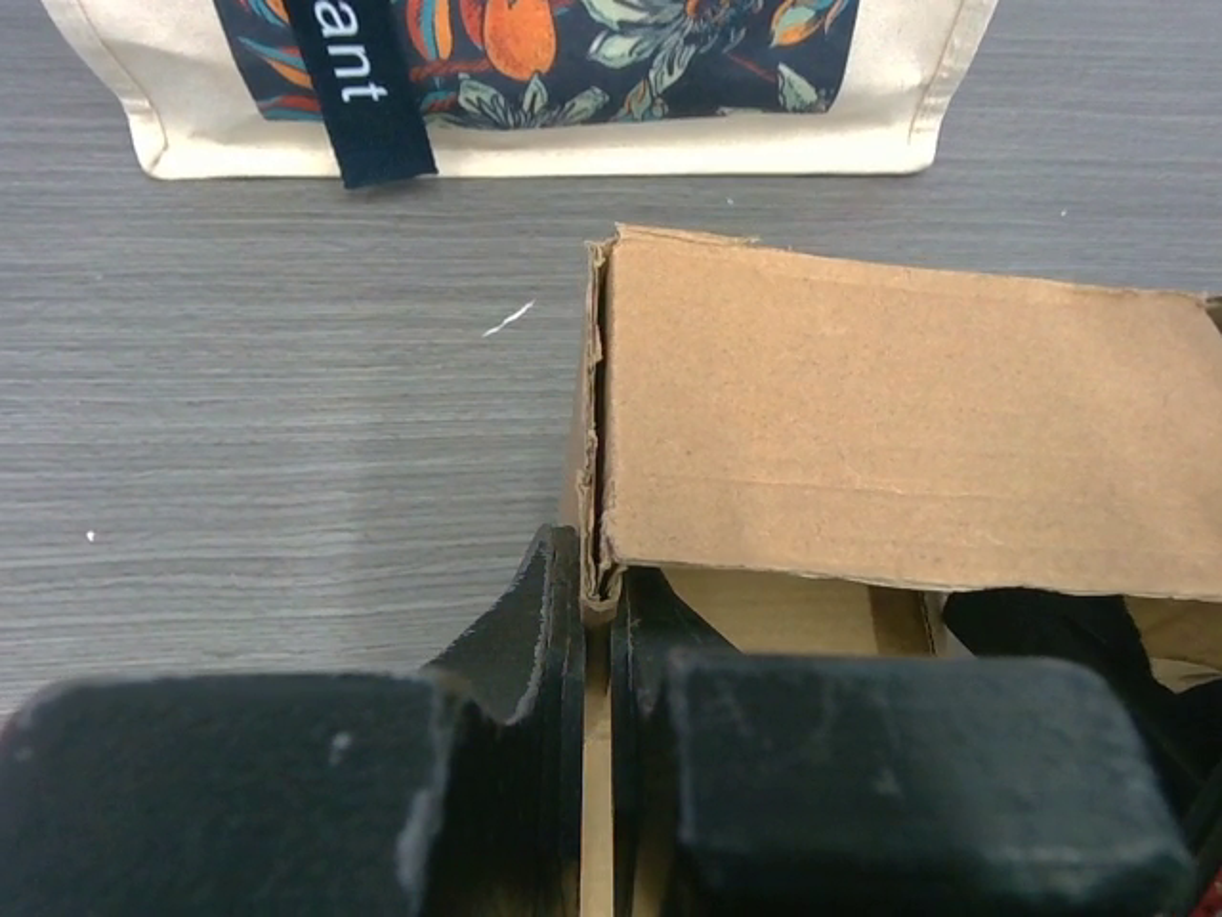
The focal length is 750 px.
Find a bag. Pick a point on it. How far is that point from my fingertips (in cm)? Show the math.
Where the fingertips would meet: at (595, 554), depth ~ 14.9 cm
Bag: at (231, 86), depth ~ 27.3 cm
Forward = object depth - fingertip depth = 27.3 - 14.9 = 12.4 cm
Right of the fingertips ~ -13.7 cm
Down from the fingertips ~ -15.6 cm
Straight-line distance = sqrt(forward**2 + right**2 + down**2) = sqrt(12.4**2 + (-13.7)**2 + (-15.6)**2) = 24.2 cm
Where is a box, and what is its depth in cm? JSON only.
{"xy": [837, 444], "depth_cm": 9.9}
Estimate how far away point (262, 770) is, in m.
0.031
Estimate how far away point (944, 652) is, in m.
0.197
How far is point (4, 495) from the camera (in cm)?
24.3
